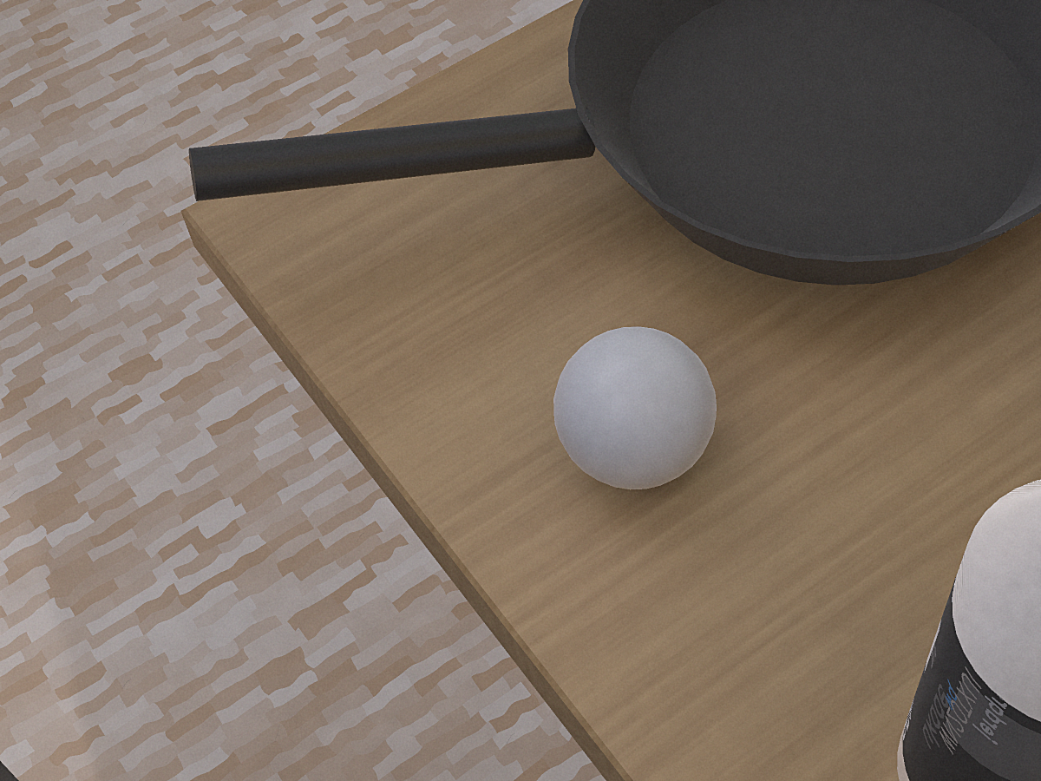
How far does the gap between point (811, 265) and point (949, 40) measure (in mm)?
180

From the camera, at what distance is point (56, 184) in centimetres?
176.5

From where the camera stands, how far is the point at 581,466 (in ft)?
1.929

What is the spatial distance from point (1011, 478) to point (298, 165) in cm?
31.2

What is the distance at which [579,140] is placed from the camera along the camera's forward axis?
0.667 meters

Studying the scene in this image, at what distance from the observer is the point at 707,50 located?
2.438ft

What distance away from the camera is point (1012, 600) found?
40.6 centimetres

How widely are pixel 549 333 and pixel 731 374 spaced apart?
79 millimetres

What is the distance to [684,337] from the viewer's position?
2.139ft

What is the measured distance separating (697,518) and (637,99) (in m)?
0.226

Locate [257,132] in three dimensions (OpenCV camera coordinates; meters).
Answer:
(-0.306, -0.300, 1.790)

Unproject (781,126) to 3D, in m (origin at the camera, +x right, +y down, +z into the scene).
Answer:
(0.120, -0.122, 0.712)

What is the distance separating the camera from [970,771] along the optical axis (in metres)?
0.469

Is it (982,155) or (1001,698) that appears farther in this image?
(982,155)

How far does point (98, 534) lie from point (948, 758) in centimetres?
115.4

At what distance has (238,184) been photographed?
0.633m

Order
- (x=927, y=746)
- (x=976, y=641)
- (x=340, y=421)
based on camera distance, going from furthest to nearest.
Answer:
(x=340, y=421)
(x=927, y=746)
(x=976, y=641)

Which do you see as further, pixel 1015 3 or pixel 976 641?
pixel 1015 3

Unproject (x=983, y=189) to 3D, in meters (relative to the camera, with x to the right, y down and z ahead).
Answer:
(0.205, -0.089, 0.682)

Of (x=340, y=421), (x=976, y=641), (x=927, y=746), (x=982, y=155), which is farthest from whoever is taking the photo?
(x=982, y=155)

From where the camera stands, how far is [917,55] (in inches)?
28.79

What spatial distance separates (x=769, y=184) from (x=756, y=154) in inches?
0.73
